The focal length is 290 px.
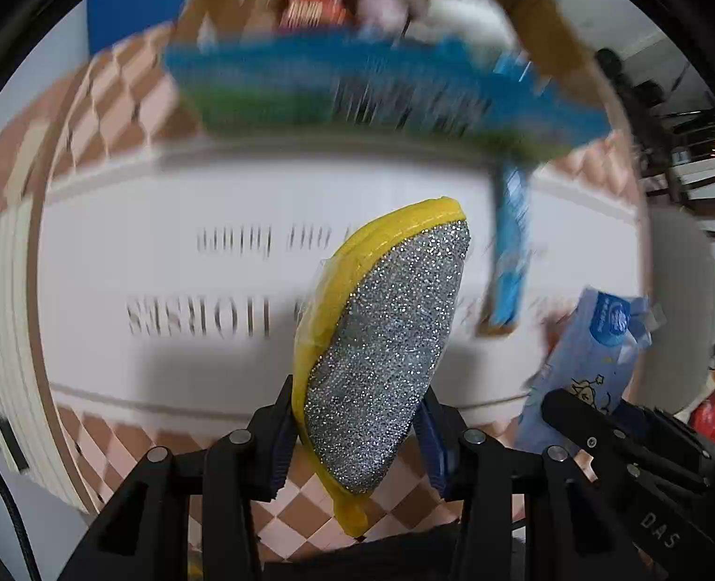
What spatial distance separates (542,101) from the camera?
0.14m

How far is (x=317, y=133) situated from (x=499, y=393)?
30.5 centimetres

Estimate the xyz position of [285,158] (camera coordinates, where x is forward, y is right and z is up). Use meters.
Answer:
(0.226, -0.061, 0.114)

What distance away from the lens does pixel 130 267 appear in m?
0.21

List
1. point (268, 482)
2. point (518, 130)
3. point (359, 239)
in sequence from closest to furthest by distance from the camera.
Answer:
point (268, 482), point (359, 239), point (518, 130)

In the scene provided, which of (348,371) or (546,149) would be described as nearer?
(348,371)

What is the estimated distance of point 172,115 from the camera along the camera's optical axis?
0.21 m

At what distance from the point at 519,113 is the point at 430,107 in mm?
73

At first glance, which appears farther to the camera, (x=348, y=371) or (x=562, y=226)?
(x=562, y=226)

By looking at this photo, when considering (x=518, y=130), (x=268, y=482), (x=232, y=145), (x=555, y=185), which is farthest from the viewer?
(x=555, y=185)

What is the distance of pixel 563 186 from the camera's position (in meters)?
0.27

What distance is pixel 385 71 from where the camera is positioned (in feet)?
0.47

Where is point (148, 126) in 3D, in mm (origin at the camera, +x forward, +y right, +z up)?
(204, -215, 175)

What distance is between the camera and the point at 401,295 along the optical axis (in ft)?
0.28

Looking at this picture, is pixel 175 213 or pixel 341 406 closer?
pixel 341 406

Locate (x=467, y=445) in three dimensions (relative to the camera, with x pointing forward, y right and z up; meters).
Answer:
(0.072, 0.033, -0.045)

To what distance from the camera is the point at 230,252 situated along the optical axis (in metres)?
0.22

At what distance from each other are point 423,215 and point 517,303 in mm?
205

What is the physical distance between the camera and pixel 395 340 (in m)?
0.09

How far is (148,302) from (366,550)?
0.35 meters

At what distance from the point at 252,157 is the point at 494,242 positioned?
234mm

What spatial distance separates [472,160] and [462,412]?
0.25 m

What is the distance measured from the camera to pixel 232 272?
8.74 inches
